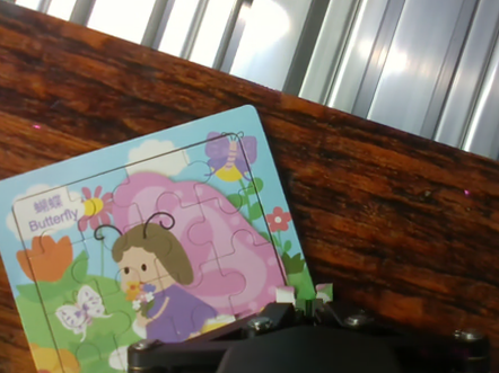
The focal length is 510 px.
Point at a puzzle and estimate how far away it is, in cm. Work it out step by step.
Pixel: (148, 241)
Edge pixels: (12, 292), (286, 206)
Apparent size = sqrt((286 - 12)^2 + (292 - 206)^2) = 287 px
Physical size ≈ 14.5 cm
Distance = focal length * physical size / apparent size = 510 * 14.5 / 287 = 25.8 cm
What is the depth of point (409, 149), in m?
0.276
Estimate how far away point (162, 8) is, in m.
0.275
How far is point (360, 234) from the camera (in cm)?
27.3
